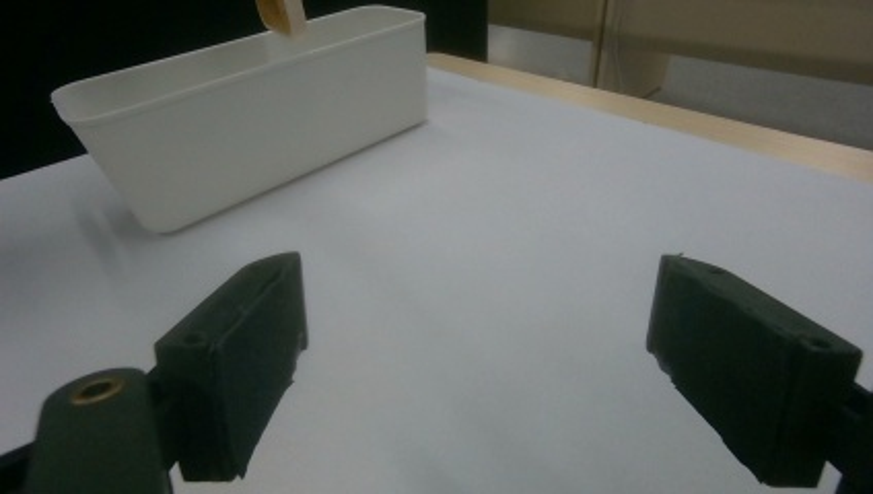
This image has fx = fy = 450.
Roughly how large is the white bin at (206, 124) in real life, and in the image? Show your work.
Actual span ≈ 25.6 cm
Edges: (97, 163), (425, 76)
Span in pixels = √((425 − 97)² + (163 − 76)²) = 339 px
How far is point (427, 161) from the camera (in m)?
0.378
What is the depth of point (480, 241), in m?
0.291
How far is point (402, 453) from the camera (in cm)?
18.8
